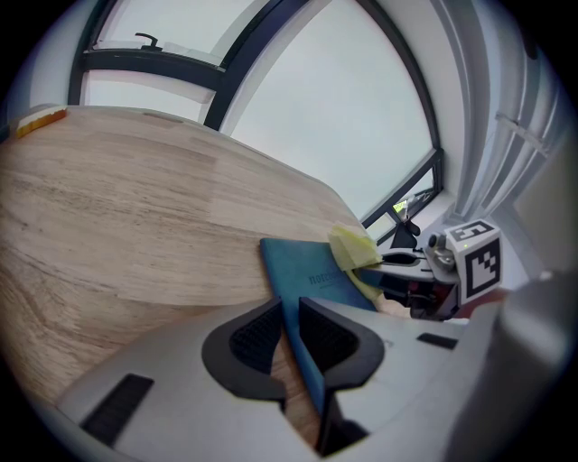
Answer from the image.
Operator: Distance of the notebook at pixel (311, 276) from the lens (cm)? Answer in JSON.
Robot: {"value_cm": 14.0}
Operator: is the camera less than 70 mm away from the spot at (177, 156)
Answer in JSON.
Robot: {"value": false}
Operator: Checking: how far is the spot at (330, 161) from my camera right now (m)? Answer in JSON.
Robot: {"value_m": 0.867}
